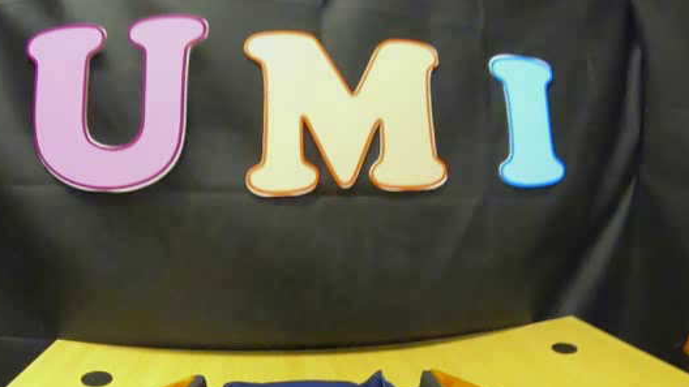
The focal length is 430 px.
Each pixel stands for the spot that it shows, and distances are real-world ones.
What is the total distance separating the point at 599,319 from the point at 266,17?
1121mm

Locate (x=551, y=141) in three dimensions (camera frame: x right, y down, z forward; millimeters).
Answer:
(425, -122, 777)

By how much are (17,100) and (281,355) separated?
67.5 cm

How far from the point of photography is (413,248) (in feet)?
2.312

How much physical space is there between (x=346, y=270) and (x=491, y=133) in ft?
1.261

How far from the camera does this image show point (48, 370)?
1.681 ft

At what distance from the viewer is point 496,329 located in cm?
78.4

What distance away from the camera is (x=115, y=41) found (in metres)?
0.548

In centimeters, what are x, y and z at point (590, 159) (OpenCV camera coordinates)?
(55.3, -8.8, 82.0)

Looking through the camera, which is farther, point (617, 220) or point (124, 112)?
point (617, 220)

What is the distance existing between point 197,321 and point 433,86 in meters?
0.614

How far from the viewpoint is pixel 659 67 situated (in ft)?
2.734

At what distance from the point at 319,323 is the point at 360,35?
56.4 cm

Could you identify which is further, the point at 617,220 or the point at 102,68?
the point at 617,220

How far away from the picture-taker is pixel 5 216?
529mm

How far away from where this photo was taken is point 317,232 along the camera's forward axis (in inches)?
25.98

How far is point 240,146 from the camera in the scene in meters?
0.614

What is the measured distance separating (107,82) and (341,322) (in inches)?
23.61

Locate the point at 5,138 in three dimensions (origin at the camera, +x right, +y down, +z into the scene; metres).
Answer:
(-0.547, -0.107, 0.511)

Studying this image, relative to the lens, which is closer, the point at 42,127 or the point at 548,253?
the point at 42,127

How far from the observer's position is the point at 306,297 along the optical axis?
67.7 cm
